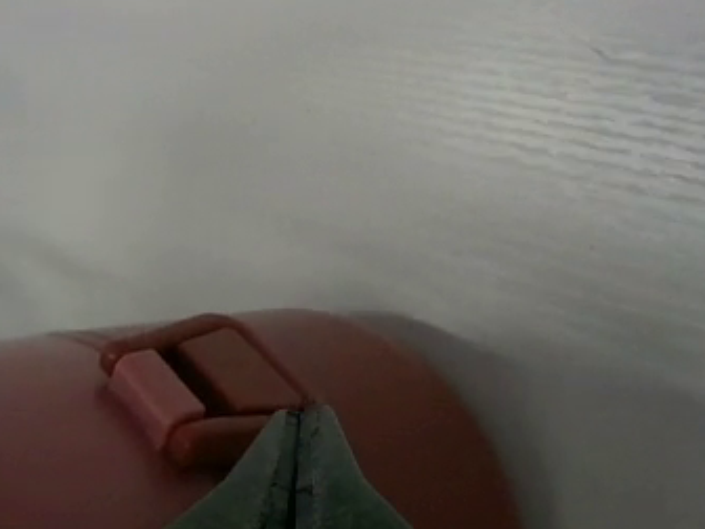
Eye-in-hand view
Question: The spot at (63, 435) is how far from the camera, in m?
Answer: 0.172 meters, roughly.

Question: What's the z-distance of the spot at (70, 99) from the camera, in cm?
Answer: Close to 35.1 centimeters.

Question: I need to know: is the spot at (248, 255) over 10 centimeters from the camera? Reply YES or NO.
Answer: YES

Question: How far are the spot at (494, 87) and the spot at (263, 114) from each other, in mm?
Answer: It comes to 87 millimeters.

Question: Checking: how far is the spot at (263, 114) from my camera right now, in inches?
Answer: It's 10.7 inches away.

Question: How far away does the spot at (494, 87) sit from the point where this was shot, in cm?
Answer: Looks like 21.6 centimeters.

